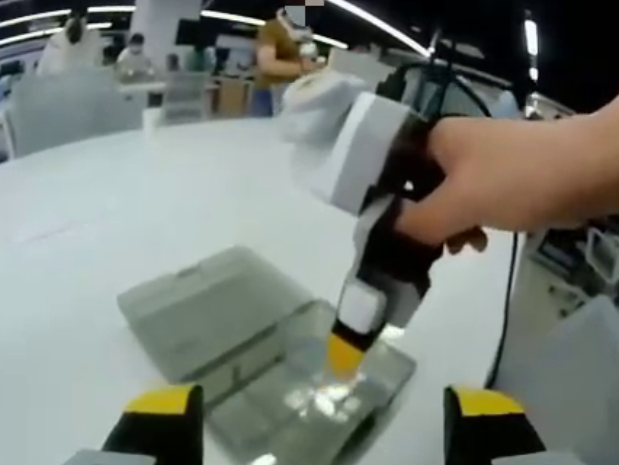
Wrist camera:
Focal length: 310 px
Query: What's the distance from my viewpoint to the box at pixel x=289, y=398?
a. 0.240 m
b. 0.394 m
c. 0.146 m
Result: a
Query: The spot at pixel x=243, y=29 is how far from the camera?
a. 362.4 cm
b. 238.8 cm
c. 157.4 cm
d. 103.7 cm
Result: a
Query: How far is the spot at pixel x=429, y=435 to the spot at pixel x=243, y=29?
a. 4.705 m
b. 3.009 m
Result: a
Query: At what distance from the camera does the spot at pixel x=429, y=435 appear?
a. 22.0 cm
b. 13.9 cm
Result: a
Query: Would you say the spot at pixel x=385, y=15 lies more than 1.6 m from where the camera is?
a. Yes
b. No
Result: a
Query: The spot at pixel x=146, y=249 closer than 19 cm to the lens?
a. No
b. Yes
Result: a
